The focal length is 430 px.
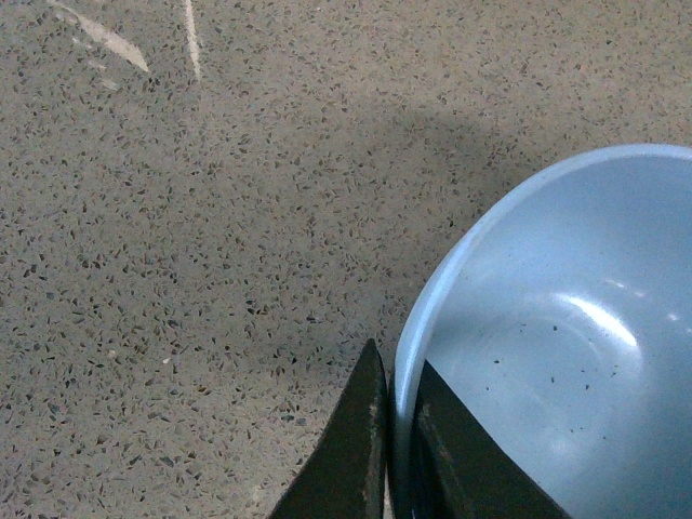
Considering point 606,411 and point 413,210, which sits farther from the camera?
point 413,210

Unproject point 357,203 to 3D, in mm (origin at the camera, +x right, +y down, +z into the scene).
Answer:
(5, -25, 175)

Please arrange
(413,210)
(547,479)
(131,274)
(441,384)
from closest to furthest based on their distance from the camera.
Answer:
(441,384) → (547,479) → (131,274) → (413,210)

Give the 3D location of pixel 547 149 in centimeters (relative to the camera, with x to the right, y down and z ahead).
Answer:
(9.2, -5.3, 19.5)

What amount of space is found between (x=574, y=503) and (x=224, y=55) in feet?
0.692

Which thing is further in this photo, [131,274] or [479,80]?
[479,80]

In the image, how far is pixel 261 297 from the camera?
0.530 feet

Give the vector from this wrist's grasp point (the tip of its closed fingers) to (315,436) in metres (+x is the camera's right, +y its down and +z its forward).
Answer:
(-0.020, 0.040, 0.053)

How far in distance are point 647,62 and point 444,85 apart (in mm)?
113

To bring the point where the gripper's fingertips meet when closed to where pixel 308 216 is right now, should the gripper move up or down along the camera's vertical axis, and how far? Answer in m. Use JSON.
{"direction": "up", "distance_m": 0.041}

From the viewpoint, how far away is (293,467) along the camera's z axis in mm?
151

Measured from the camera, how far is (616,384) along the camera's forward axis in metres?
0.144

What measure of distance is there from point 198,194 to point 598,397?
16.1 centimetres

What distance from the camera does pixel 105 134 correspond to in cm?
16.7

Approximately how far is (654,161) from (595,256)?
0.045m

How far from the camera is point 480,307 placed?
5.39 inches

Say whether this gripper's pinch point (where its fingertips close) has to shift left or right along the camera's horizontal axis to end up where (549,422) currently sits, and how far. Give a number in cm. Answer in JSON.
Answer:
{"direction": "right", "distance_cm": 5.8}

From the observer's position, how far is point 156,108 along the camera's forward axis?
17.2 centimetres

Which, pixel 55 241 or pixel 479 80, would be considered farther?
pixel 479 80

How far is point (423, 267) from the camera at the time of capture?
0.568ft

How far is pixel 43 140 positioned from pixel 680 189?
0.209 meters

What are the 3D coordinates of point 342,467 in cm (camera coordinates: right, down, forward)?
(-0.1, 3.0, 6.3)

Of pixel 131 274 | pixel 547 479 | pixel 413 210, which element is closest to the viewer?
pixel 547 479

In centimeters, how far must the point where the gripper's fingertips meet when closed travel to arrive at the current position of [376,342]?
6.3

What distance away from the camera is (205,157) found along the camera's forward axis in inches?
6.72

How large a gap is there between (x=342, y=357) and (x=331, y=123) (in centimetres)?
9.6

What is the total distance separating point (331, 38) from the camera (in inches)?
7.55
